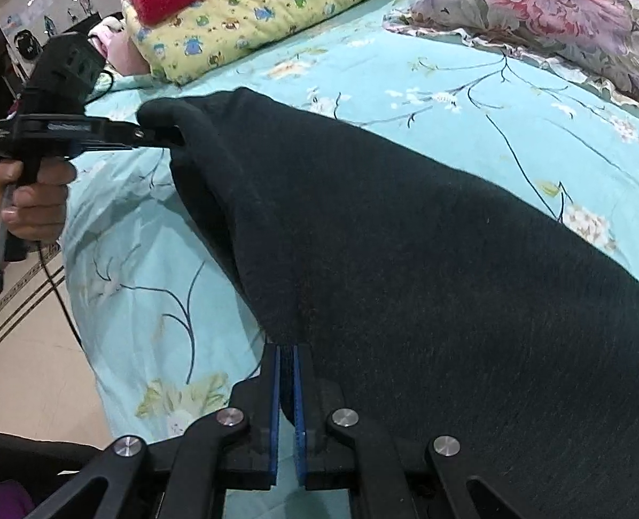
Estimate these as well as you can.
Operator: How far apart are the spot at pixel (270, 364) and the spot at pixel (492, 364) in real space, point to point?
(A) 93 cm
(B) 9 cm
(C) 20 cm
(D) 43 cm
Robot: (B)
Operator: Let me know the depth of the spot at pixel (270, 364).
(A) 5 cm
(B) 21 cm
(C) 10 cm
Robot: (C)
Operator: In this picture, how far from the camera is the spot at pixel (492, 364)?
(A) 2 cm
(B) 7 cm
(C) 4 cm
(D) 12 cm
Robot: (D)
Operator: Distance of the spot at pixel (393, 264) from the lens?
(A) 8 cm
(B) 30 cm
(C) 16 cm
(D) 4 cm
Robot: (C)
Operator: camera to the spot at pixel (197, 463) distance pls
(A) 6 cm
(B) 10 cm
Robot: (A)
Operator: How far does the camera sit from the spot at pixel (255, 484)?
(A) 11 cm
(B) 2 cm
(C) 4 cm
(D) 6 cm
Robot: (D)
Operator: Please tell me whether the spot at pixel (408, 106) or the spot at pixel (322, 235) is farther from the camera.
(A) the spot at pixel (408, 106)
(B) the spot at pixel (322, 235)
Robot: (A)
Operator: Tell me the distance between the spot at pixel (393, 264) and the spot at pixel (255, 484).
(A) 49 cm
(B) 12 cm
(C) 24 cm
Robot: (B)
